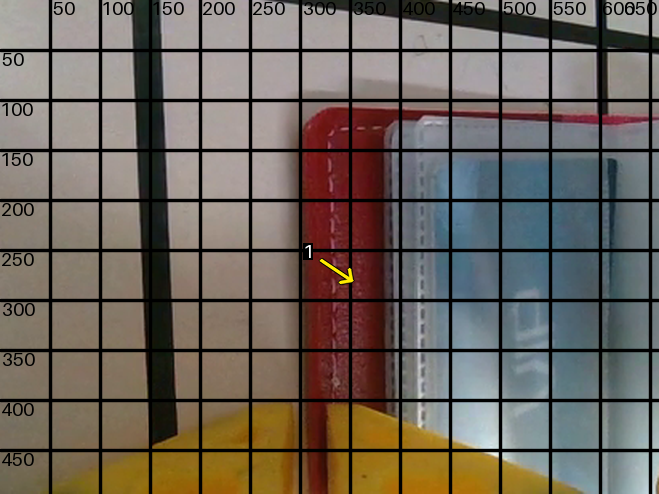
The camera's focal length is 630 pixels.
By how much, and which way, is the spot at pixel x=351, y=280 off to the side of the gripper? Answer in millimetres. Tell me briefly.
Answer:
6 mm right, more or less.
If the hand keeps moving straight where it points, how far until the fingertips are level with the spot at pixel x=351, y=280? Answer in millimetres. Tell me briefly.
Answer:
About 12 mm, forward only.
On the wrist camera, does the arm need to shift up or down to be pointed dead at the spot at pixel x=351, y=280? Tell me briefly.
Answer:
Up, in the camera frame.
